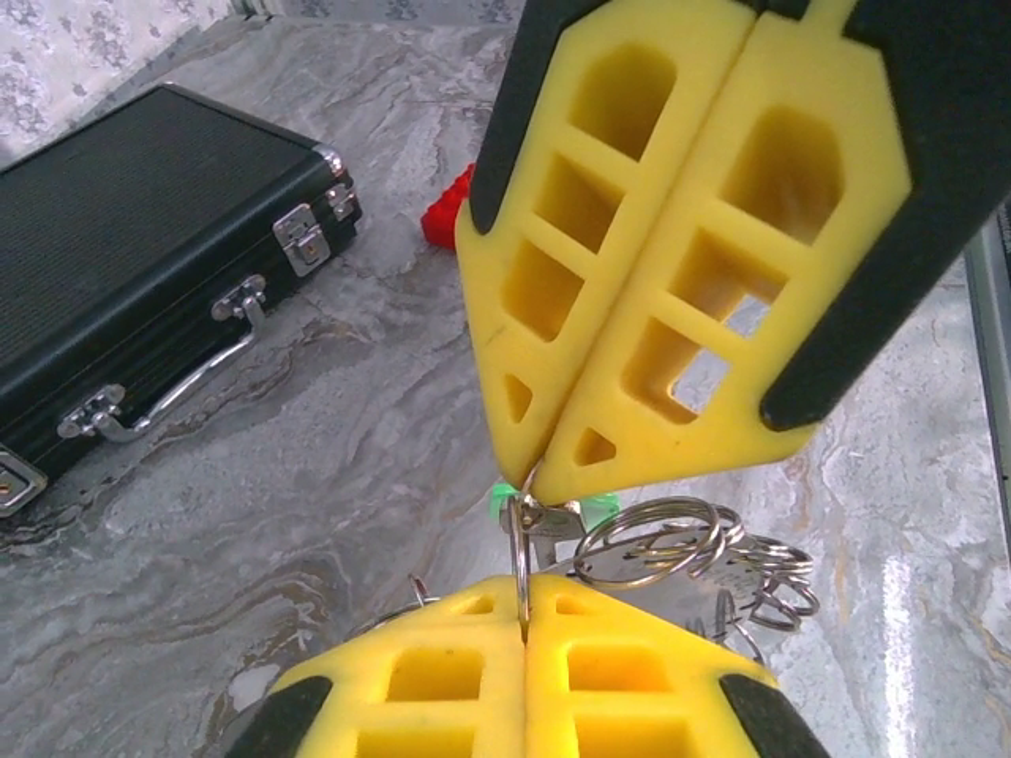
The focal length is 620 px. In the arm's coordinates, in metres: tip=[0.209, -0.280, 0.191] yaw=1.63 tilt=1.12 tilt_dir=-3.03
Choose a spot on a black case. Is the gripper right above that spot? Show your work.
Black case: at (163, 225)
Spot straight below the gripper: below the picture
Offset right in the picture ~ -0.212 m
Offset up in the picture ~ 0.249 m
Picture right, in the arm's axes = (cos(yaw), sin(yaw)) = (cos(1.63), sin(1.63)) = (-0.059, 0.998)
Picture up, in the arm's axes = (-sin(yaw), cos(yaw)) = (-0.998, -0.059)
Move = offset right * picture right + offset up * picture up = -0.212 * (-0.059, 0.998) + 0.249 * (-0.998, -0.059) = (-0.236, -0.226) m
Target = tip + move = (0.209, -0.280) + (-0.236, -0.226) = (-0.027, -0.506) m
Length of the move = sqrt((-0.236)**2 + (-0.226)**2) = 0.327 m
Lined up (within 0.02 m)? 0.327 >= 0.02, so no
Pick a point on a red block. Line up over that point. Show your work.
Red block: at (439, 217)
Spot straight below the gripper: below the picture
Offset right in the picture ~ -0.069 m
Offset up in the picture ~ 0.297 m
Picture right, in the arm's axes = (cos(yaw), sin(yaw)) = (cos(1.63), sin(1.63)) = (-0.059, 0.998)
Picture up, in the arm's axes = (-sin(yaw), cos(yaw)) = (-0.998, -0.059)
Move = offset right * picture right + offset up * picture up = -0.069 * (-0.059, 0.998) + 0.297 * (-0.998, -0.059) = (-0.292, -0.086) m
Target = tip + move = (0.209, -0.280) + (-0.292, -0.086) = (-0.083, -0.366) m
Length of the move = sqrt((-0.292)**2 + (-0.086)**2) = 0.304 m
Lined up before moving (within 0.02 m)? 0.304 >= 0.02, so no
